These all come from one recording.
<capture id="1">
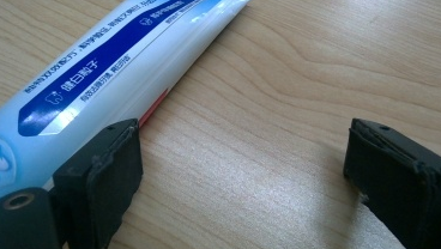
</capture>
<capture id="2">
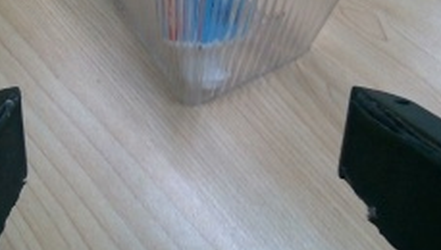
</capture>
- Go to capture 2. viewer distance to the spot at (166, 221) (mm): 186
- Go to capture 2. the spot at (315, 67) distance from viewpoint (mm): 235
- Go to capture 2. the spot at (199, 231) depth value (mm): 187
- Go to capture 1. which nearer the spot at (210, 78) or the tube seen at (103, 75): tube seen at (103, 75)
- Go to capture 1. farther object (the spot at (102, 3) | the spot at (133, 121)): spot at (102, 3)
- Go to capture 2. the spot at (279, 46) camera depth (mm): 209
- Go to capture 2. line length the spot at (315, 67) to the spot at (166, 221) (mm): 115
